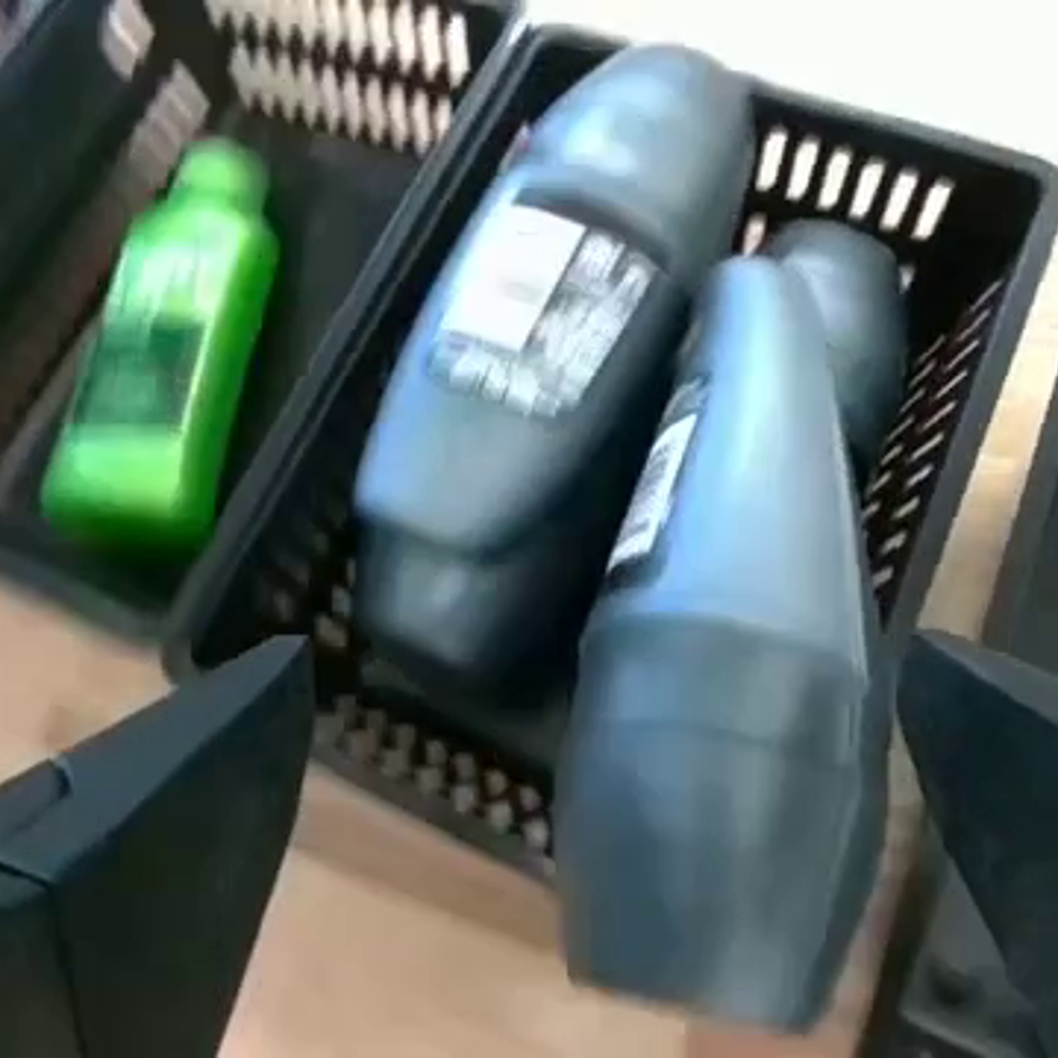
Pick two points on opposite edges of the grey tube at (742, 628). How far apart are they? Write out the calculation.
True size ≈ 3.8 cm
Endpoints: (596, 602), (882, 654)
Apparent size = √((882 − 596)² + (654 − 602)²) = 291 px
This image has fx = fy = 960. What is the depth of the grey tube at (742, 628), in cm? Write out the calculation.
Depth = focal length × true size ÷ apparent size = 960 × 3.8 ÷ 291 = 12.5 cm
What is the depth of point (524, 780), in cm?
19.9
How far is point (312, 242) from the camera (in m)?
0.253
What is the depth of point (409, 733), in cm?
20.0
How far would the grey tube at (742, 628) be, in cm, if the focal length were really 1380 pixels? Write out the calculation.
Depth = focal length × true size ÷ apparent size = 1380 × 3.8 ÷ 291 = 18.0 cm
